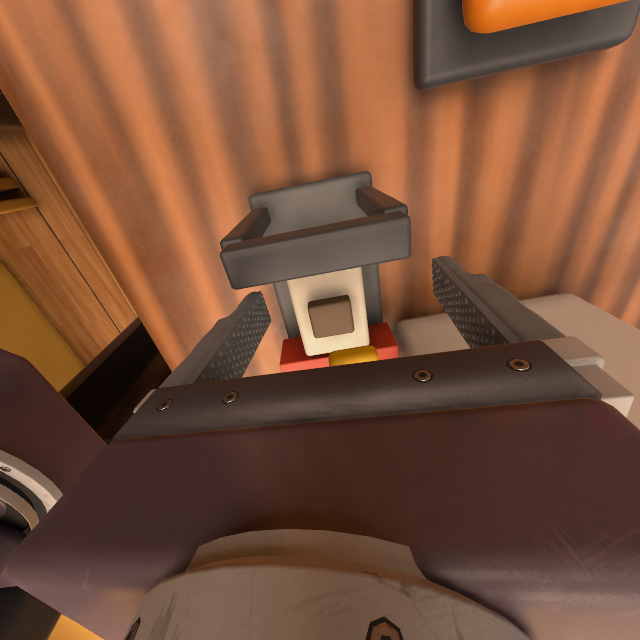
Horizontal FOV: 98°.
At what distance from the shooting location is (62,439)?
0.805 ft

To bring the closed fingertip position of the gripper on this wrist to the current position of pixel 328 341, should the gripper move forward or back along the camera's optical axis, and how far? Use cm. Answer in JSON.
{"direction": "forward", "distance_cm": 10.5}

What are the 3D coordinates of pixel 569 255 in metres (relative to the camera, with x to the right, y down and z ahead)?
(0.285, -0.074, 0.317)

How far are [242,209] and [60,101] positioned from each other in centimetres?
16.4

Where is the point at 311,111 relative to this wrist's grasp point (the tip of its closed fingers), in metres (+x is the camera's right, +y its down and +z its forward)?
(-0.024, -0.163, 0.058)

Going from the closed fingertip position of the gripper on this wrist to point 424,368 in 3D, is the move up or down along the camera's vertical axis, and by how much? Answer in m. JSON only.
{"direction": "down", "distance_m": 0.030}

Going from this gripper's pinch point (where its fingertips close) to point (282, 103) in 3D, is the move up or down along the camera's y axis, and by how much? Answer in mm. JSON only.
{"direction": "up", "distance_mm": 167}

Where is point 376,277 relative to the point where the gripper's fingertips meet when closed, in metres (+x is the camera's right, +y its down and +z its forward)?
(0.046, -0.029, 0.124)

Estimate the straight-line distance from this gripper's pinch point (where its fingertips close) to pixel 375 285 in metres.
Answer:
0.14

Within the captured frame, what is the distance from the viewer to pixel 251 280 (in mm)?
166

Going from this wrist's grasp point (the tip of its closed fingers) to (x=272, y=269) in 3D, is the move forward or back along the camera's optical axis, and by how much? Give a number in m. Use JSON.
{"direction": "back", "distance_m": 0.021}

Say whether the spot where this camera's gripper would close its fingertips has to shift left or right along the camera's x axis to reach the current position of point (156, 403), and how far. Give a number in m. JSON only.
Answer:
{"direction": "left", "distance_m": 0.064}

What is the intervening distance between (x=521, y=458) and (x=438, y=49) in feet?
0.92

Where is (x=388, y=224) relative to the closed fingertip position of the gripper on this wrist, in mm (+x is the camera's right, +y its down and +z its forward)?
(21, -34, -32)

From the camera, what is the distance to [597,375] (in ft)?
0.22

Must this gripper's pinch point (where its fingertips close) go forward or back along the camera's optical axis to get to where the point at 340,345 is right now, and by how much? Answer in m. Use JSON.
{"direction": "forward", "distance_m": 0.108}

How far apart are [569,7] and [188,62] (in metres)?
0.27

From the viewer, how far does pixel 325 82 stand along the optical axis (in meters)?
0.23

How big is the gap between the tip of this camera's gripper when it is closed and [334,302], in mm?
67

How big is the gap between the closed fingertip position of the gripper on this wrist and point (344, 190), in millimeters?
129
